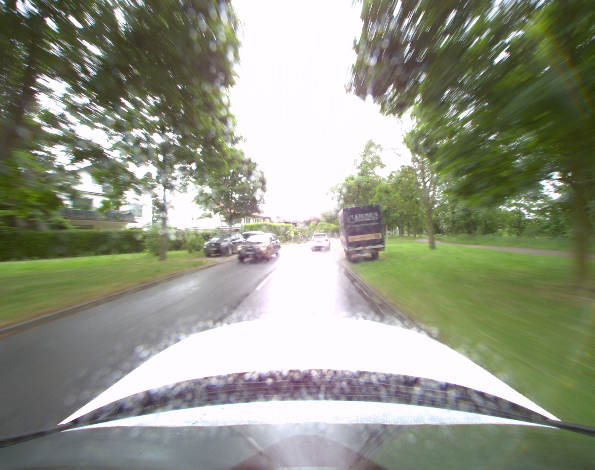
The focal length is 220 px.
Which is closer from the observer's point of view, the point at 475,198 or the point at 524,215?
the point at 475,198

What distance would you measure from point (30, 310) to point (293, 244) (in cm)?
2862

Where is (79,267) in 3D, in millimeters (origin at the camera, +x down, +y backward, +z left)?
(1411, -9334, 9310)

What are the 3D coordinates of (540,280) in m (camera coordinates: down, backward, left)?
(1.05, -5.12, -5.50)

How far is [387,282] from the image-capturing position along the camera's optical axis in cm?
644

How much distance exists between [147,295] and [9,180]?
728 cm

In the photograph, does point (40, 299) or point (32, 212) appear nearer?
point (40, 299)

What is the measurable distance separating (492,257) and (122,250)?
24426mm

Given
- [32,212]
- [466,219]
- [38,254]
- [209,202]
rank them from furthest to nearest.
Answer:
1. [466,219]
2. [209,202]
3. [38,254]
4. [32,212]

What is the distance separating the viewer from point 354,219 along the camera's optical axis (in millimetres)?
10966

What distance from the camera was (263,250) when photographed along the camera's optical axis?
1301 centimetres

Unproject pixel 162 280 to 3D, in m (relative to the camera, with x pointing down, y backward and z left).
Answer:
(1.52, -7.41, 4.65)

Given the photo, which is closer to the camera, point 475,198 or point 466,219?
point 475,198

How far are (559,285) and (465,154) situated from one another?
3329 millimetres

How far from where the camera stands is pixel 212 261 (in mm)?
12196

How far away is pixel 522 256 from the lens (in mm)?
9415

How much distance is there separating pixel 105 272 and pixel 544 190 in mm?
30737

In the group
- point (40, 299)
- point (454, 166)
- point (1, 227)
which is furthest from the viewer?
point (1, 227)

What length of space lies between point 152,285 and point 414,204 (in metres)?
14.2

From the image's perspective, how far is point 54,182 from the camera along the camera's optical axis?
8.80 m

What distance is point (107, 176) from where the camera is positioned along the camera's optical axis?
34.8ft

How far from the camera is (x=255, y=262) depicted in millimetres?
12234

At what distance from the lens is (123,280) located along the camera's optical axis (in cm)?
692
